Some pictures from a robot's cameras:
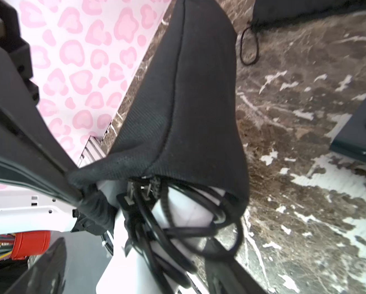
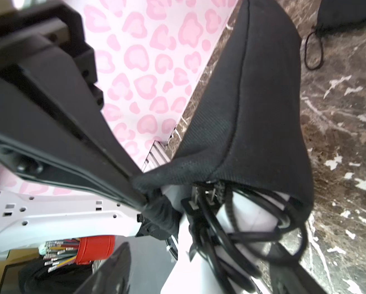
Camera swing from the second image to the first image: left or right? Right
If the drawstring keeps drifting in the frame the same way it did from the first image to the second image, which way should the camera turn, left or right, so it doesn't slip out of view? Right
